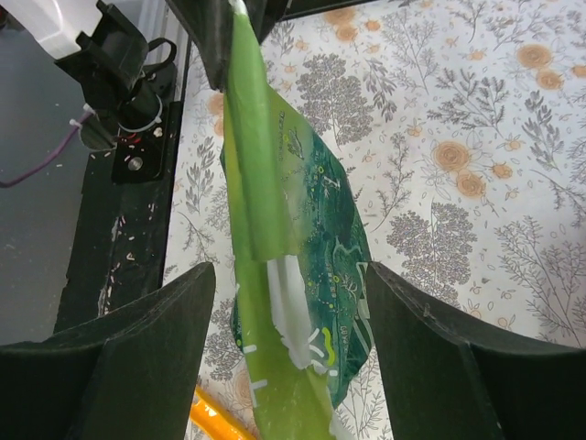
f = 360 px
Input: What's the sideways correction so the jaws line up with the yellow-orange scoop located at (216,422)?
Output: For the yellow-orange scoop located at (216,422): 0.068 meters to the left.
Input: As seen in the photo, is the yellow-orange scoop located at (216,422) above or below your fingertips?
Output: In the photo, the yellow-orange scoop located at (216,422) is below the fingertips.
